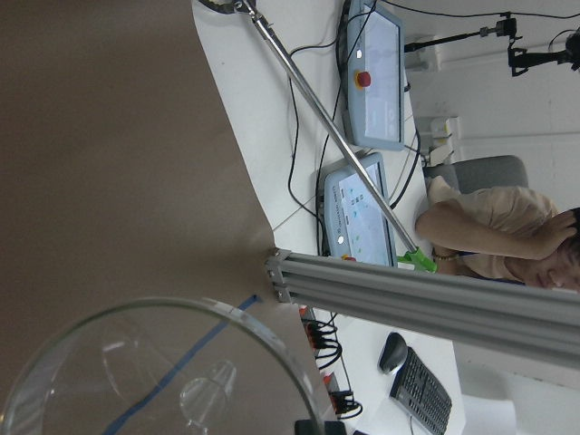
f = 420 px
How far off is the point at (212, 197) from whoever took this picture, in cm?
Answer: roughly 45.1 cm
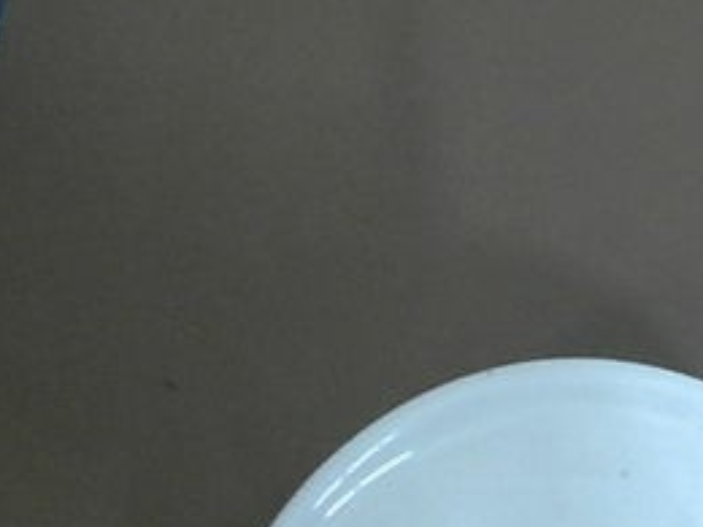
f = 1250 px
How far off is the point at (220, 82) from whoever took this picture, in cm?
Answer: roughly 23.1 cm
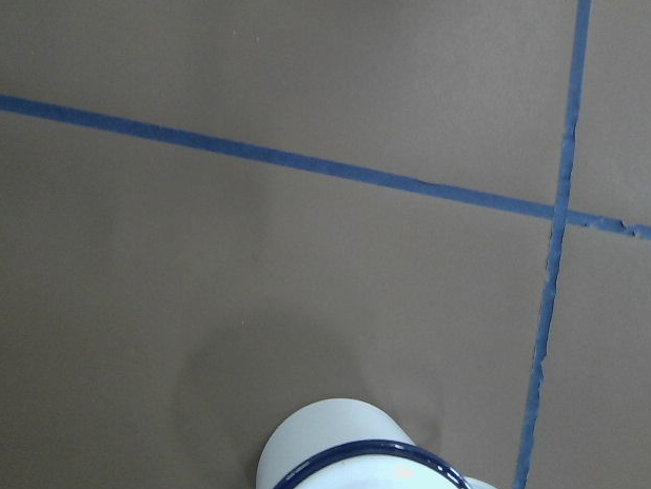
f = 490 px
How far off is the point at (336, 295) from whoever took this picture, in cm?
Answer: roughly 31.4 cm
